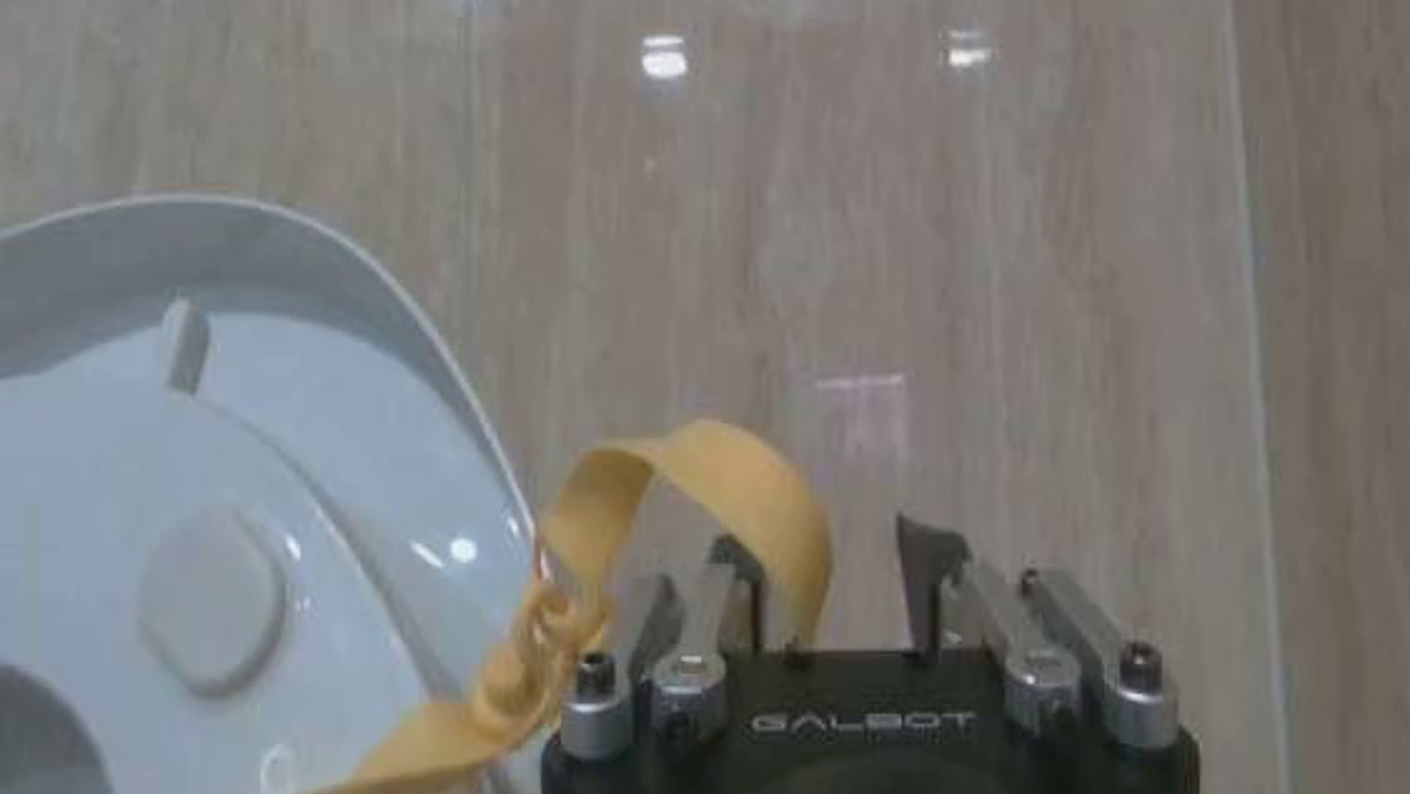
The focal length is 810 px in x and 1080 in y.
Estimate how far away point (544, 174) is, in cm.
49.0
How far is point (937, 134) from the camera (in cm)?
48.3
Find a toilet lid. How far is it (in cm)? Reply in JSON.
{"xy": [229, 529], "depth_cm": 19.3}
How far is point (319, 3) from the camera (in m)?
0.506
